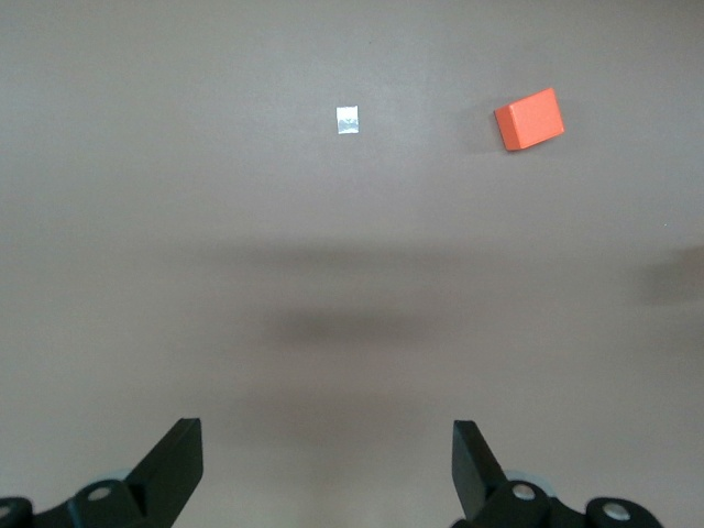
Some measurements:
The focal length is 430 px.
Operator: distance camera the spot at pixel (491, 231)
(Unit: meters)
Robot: It's 0.525 m away.
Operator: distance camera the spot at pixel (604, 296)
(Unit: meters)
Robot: Roughly 0.544 m from the viewpoint.
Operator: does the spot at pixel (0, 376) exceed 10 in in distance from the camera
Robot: yes
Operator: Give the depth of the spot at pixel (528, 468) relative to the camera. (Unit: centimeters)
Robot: It's roughly 59.9 cm from the lens.
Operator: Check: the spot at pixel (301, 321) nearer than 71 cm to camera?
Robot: yes
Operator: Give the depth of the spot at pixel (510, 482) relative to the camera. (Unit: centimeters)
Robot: It's about 10.8 cm away.
